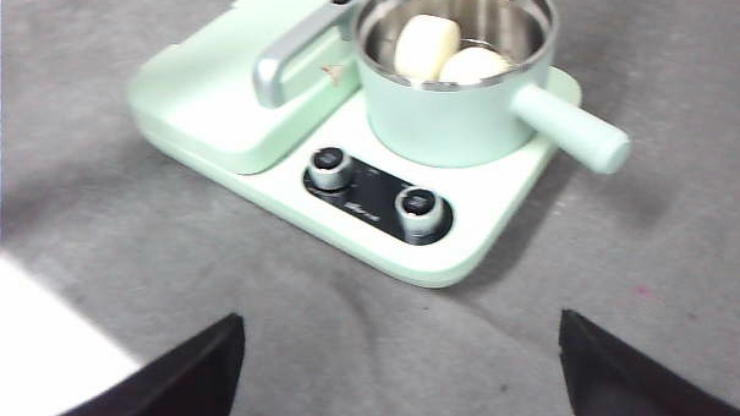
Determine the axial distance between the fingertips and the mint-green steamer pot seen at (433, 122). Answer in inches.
11.7in.
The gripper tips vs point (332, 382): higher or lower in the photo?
Higher.
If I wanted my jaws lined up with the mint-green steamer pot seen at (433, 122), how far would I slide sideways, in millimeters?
Right 24mm.
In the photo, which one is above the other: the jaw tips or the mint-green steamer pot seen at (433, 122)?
The mint-green steamer pot seen at (433, 122).
